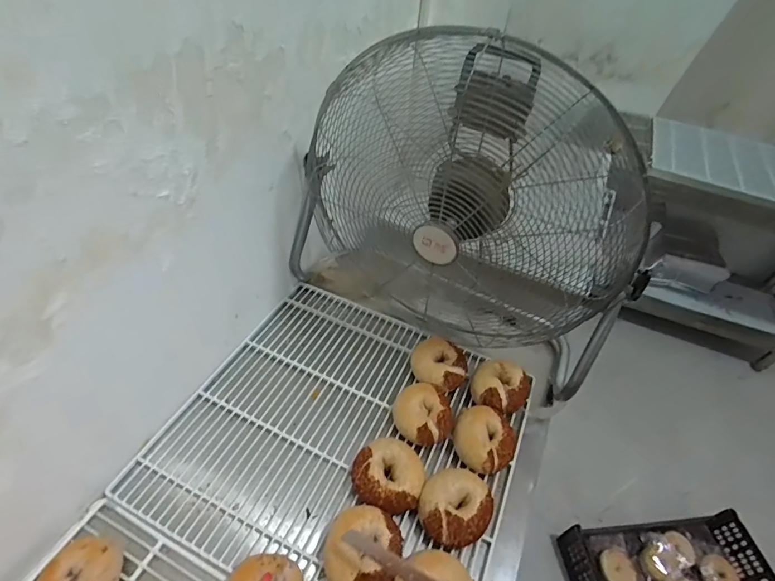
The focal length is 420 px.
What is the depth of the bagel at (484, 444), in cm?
73.5
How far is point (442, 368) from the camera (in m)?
0.811
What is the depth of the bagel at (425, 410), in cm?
76.1
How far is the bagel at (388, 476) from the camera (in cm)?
68.1
